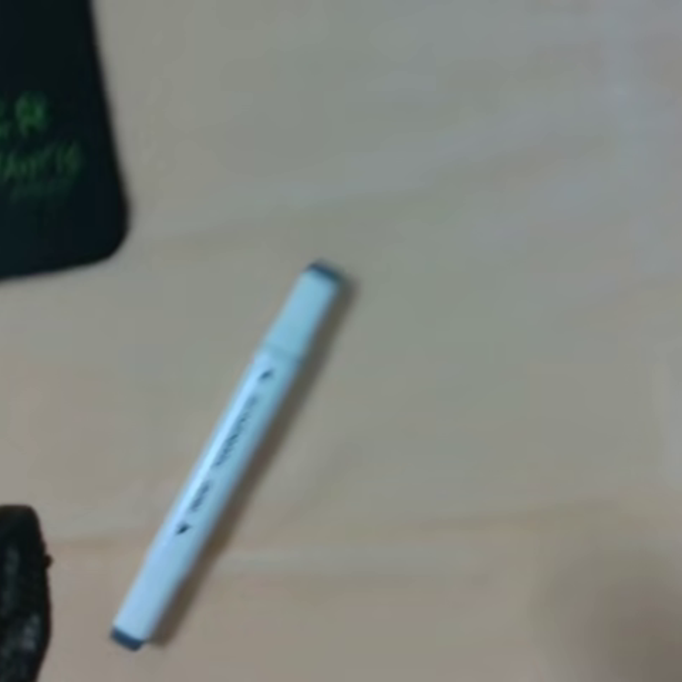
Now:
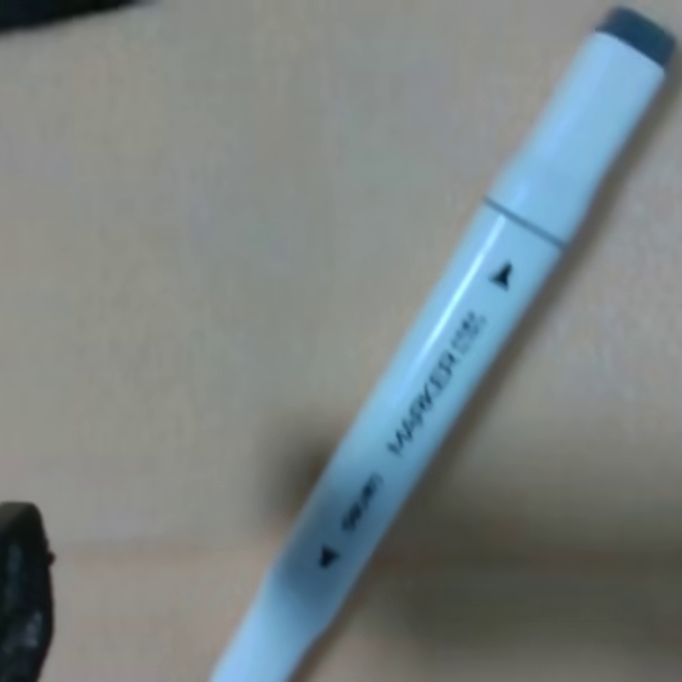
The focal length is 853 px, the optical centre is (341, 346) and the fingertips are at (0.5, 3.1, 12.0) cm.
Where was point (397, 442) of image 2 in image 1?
[221, 460]
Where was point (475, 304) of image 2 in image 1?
[256, 390]
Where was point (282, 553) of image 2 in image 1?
[160, 531]
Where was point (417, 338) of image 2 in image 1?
[227, 412]
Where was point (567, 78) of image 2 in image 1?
[293, 291]
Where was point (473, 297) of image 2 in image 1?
[255, 387]
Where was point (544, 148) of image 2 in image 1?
[285, 319]
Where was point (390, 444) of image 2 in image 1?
[217, 462]
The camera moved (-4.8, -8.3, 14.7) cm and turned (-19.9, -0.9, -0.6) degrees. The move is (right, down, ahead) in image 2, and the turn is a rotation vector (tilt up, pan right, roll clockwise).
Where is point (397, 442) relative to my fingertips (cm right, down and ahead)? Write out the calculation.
Same point in image 1: (221, 460)
Lens distortion: small
Corrected for the turn = (221, 460) rotated by (19.9, 0.9, 0.6) degrees = (233, 159)
Disparity in y = 159 − 442 = -283 px
Pixels from centre = 159 − 346 = -187 px
Depth = (focal length × move down − pixels from centre × move ahead) / disparity = (853 × (-8.3) − (-187) × 14.7) / (-283) = (-7079.9 − (-2748.9)) / (-283) = -4331 / (-283) = 15.3 cm
Right of the camera = (x − centre x) × depth / focal length = (397 − 341) × 15.3 / 853 = 1.0 cm
Down from the camera = (y − centre y) × depth / focal length = (442 − 346) × 15.3 / 853 = 1.7 cm
Offset = (right, down, depth) − fingertips = (1.0, 1.7, 15.3) − (0.5, 3.1, 12.0) = (0.5, -1.4, 3.3) cm
Between the fingers? no
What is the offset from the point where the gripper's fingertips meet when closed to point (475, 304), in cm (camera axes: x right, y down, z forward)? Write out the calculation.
Same point in image 1: (256, 390)
Lens distortion: small
Corrected for the turn = (256, 390) rotated by (19.9, 0.9, 0.6) degrees = (267, 85)
Disparity in y = 85 − 304 = -219 px
Pixels from centre = 85 − 346 = -261 px
Depth = (focal length × move down − pixels from centre × move ahead) / disparity = (853 × (-8.3) − (-261) × 14.7) / (-219) = (-7079.9 − (-3836.7)) / (-219) = -3243.2 / (-219) = 14.8 cm
Right of the camera = (x − centre x) × depth / focal length = (475 − 341) × 14.8 / 853 = 2.3 cm
Down from the camera = (y − centre y) × depth / focal length = (304 − 346) × 14.8 / 853 = -0.7 cm
Offset = (right, down, depth) − fingertips = (2.3, -0.7, 14.8) − (0.5, 3.1, 12.0) = (1.8, -3.8, 2.8) cm
Between the fingers? no
